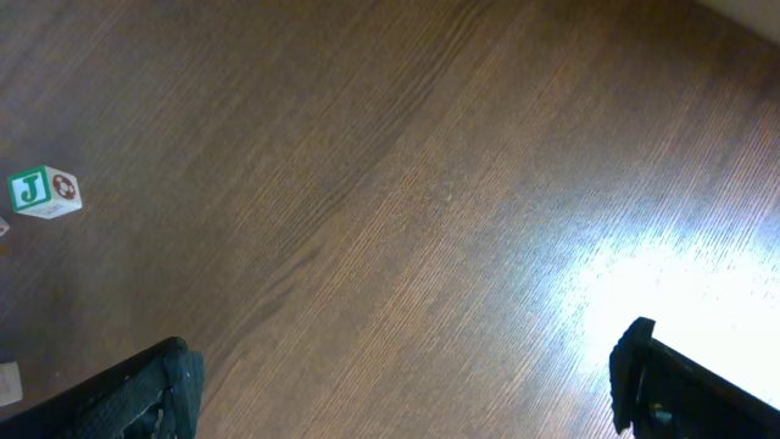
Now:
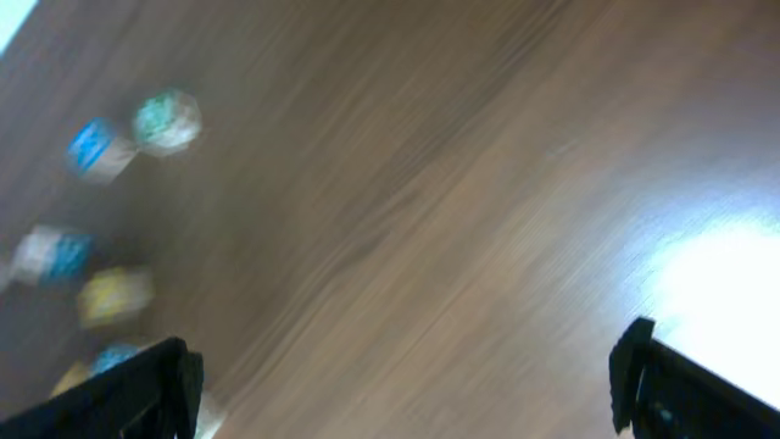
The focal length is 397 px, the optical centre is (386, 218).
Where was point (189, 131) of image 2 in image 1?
[72, 201]
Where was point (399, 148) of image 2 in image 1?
[298, 205]
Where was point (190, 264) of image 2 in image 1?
[77, 344]
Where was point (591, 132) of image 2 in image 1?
[472, 180]
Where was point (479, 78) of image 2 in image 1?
[370, 137]
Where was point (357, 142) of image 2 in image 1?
[257, 201]
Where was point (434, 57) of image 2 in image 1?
[327, 119]
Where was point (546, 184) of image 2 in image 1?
[438, 230]
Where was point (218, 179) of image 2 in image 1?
[109, 249]
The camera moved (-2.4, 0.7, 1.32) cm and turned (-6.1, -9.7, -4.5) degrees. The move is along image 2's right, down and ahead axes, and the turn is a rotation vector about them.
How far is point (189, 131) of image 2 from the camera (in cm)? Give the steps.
Match in image 1: (72, 201)
Lens distortion: small
Corrected for the turn = (72, 201) rotated by (6.1, 9.7, 4.5) degrees = (170, 142)
Disparity in x = 170 - 189 = -19 px
Pixels from centre = 170 - 386 = -216 px
Depth = (focal length × move right - pixels from centre × move ahead) / disparity = (397 × (-2.4) - (-216) × 1.32) / (-19) = (-952.8 - (-285.12)) / (-19) = -667.68 / (-19) = 35.1 cm
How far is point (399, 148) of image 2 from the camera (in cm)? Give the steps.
Match in image 1: (298, 205)
Lens distortion: small
Corrected for the turn = (298, 205) rotated by (6.1, 9.7, 4.5) degrees = (369, 159)
Disparity in x = 369 - 399 = -30 px
Pixels from centre = 369 - 386 = -17 px
Depth = (focal length × move right - pixels from centre × move ahead) / disparity = (397 × (-2.4) - (-17) × 1.32) / (-30) = (-952.8 - (-22.44)) / (-30) = -930.36 / (-30) = 31.0 cm
